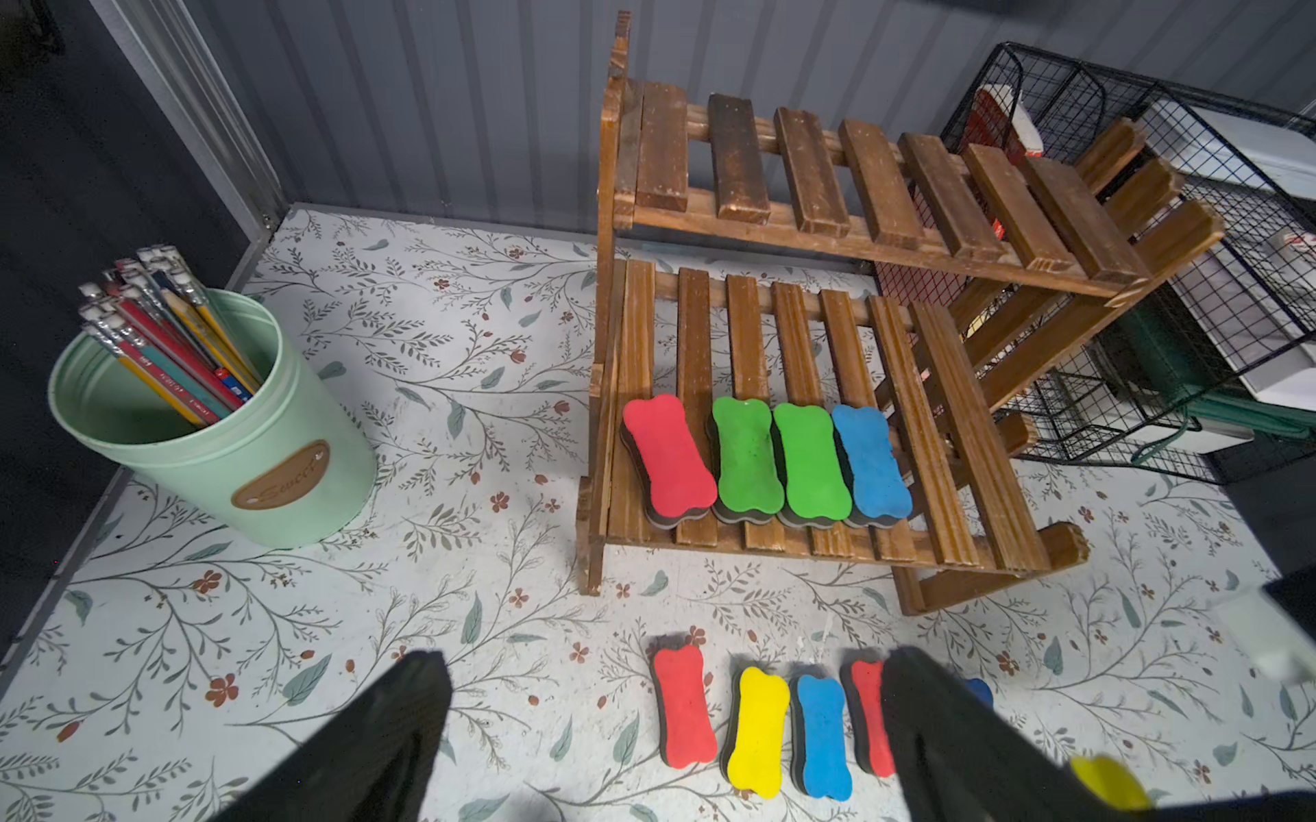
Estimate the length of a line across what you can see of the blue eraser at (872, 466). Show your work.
Actual size ≈ 7.1 cm
Endpoints: (864, 408), (881, 526)
Size in pixels = √((881 - 864)² + (526 - 408)²) = 119 px
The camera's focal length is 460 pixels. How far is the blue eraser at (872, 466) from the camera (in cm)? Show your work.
Distance from the camera = focal length · actual size / size in pixels = 460 · 7.1 / 119 = 27.4 cm
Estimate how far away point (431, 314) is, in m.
0.492
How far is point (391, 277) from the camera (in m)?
0.509
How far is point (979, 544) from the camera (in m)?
0.293
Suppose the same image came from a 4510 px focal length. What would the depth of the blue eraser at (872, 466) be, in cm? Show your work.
Distance from the camera = focal length · actual size / size in pixels = 4510 · 7.1 / 119 = 269.1 cm
